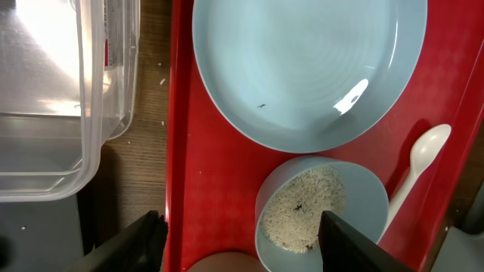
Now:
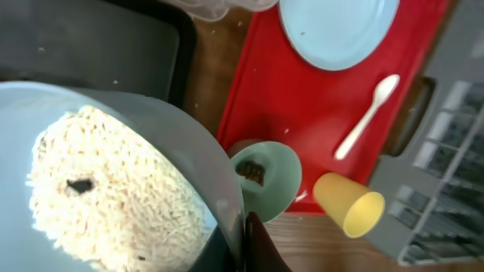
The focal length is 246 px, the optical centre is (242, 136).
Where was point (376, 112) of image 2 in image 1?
[421, 178]
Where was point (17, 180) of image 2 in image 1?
out of view
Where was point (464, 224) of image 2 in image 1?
out of view
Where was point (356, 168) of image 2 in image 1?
[402, 254]
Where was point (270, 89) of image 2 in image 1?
[232, 190]
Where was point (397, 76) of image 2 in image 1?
[446, 127]
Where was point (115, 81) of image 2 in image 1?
[23, 229]
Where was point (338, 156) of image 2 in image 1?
hidden
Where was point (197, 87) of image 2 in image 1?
[129, 209]
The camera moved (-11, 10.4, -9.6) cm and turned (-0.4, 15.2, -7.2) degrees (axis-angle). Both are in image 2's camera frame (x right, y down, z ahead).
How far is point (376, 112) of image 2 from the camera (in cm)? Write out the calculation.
In image 1: (421, 178)
Lens distortion: small
With the camera's turn undone = (421, 178) rotated by (0.4, -15.2, 7.2) degrees = (330, 186)
Parallax in y = 186 - 112 = 74 px
Pixels from centre = 186 - 136 = 50 px
Depth = (focal length · move down - pixels from centre · move ahead) / parallax = (246 · 10.4 - 50 · (-9.6)) / 74 = (2558.4 - (-480)) / 74 = 3038.4 / 74 = 41.1 cm
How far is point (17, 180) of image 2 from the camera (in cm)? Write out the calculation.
In image 1: out of view, so can't triangulate
Depth by eye ≈ 10.4 cm
